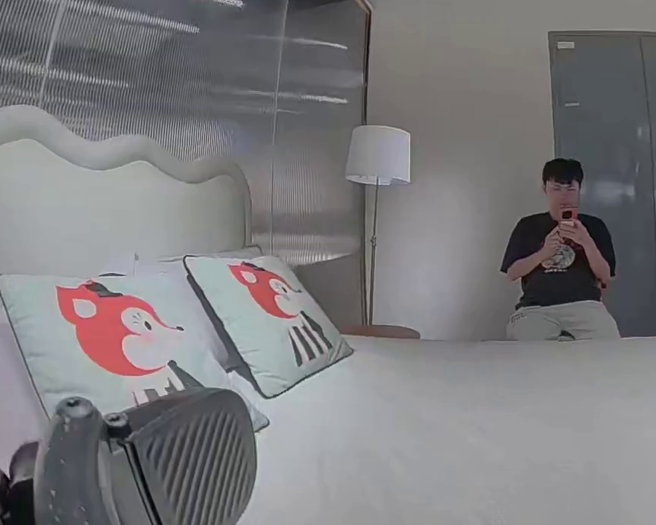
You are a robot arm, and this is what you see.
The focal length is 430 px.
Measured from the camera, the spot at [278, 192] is 214 centimetres away.
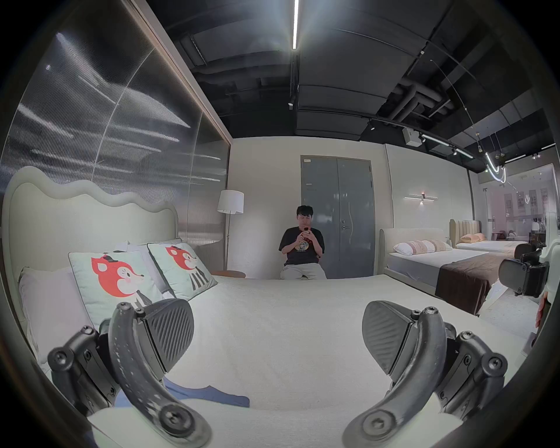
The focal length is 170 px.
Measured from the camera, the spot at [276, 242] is 292 centimetres away.
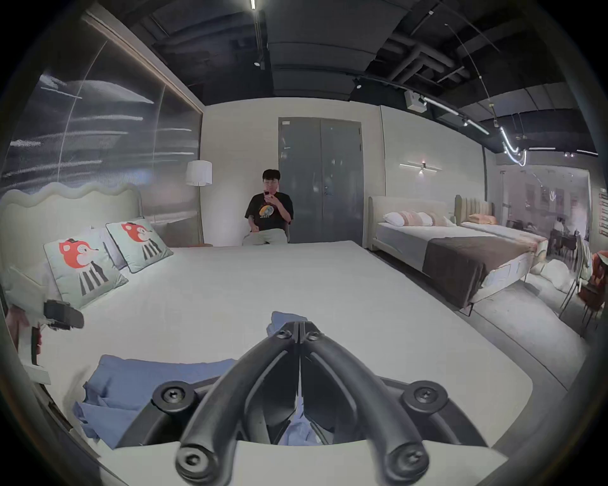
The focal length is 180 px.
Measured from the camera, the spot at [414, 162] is 290 centimetres away.
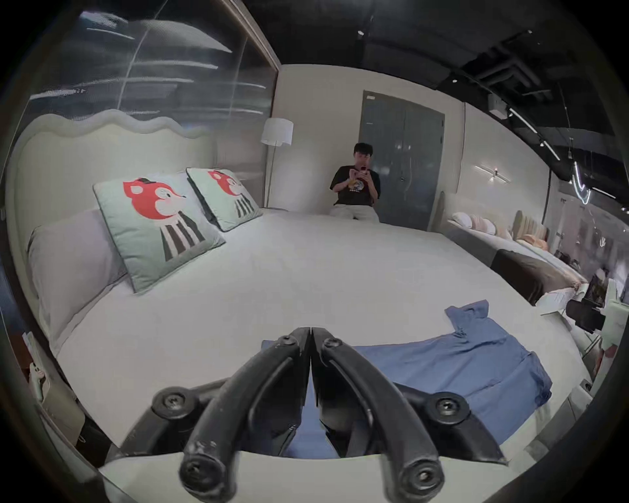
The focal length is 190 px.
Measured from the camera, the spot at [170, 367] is 22 centimetres away.
